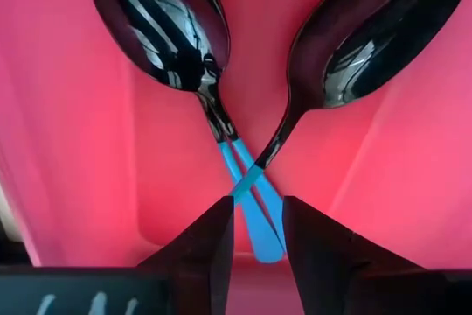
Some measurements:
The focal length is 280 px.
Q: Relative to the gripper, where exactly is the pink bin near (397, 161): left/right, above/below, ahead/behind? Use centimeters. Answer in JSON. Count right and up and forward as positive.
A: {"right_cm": 6.9, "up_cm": 0.7, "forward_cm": 3.5}
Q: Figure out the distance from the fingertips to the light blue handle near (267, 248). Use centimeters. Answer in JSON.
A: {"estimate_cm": 6.9}
